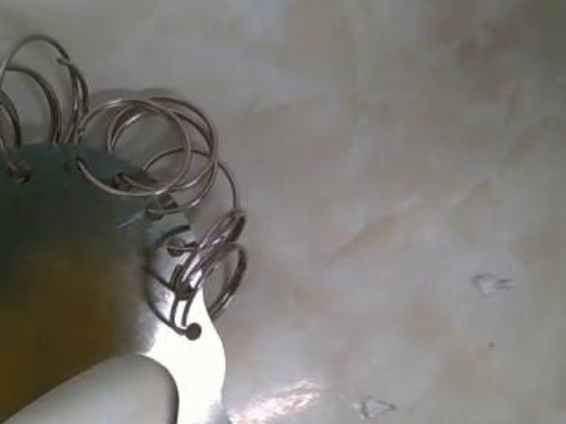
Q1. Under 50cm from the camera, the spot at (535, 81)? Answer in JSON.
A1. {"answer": true}

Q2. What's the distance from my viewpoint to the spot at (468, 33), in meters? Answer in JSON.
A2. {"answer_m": 0.17}

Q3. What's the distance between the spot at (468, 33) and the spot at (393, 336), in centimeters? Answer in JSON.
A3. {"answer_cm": 9}

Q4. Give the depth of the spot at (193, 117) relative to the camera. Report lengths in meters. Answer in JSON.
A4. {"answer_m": 0.13}

